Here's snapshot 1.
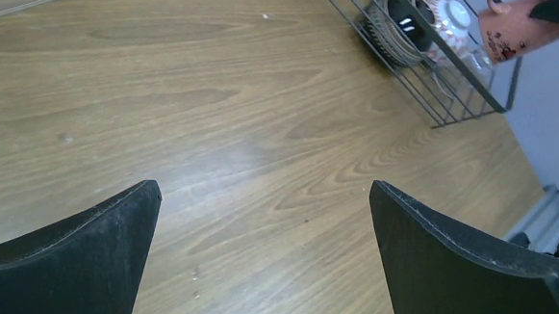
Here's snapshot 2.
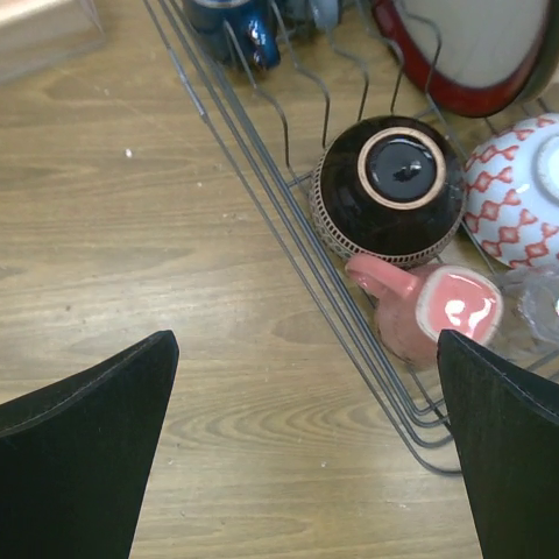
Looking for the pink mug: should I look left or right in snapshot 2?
right
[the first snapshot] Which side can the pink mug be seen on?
right
